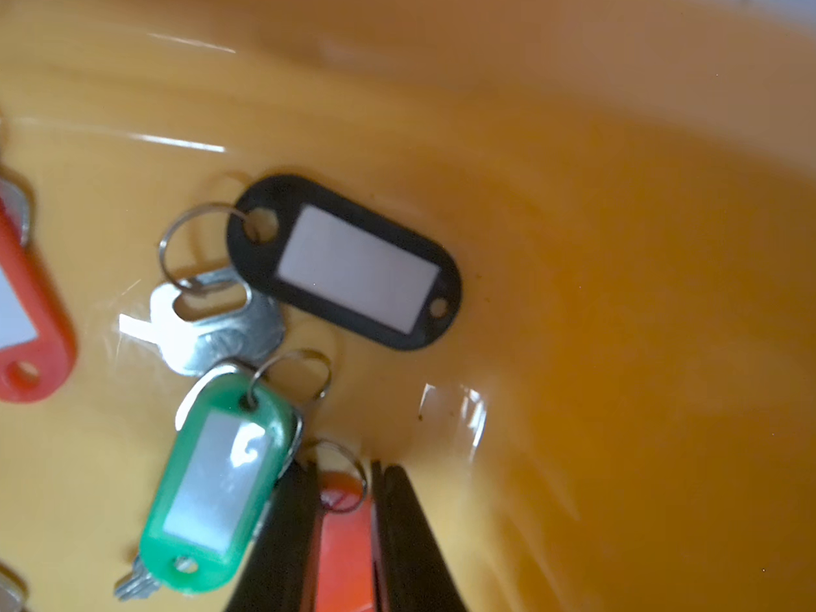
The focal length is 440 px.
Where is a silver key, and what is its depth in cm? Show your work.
Pixel: (242, 333)
Opposite edges: (154, 339), (278, 305)
Size in the image = √((278 - 154)² + (339 - 305)²) = 129 px
Physical size ≈ 2.7 cm
Distance = focal length · physical size / size in the image = 440 · 2.7 / 129 = 9.2 cm
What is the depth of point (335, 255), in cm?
8.7
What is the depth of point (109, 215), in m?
0.083
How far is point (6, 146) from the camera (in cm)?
7.8
